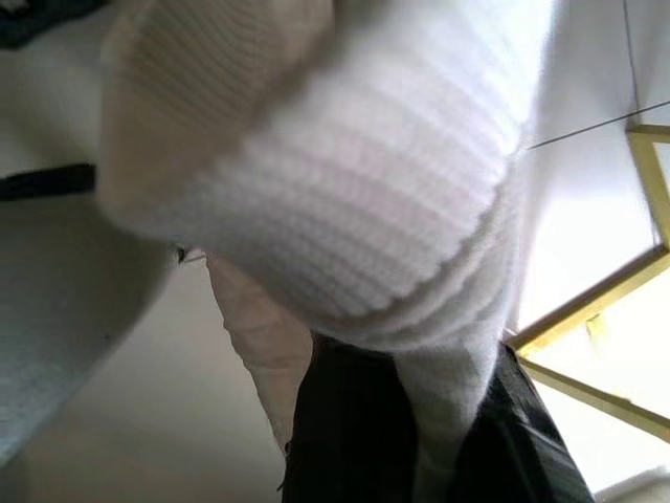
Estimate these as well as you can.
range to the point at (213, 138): 6 cm.
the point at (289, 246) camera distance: 6 cm.
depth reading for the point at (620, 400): 77 cm.
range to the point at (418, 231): 6 cm.
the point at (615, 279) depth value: 72 cm.
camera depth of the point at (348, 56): 6 cm.
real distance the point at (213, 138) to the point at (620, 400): 94 cm.
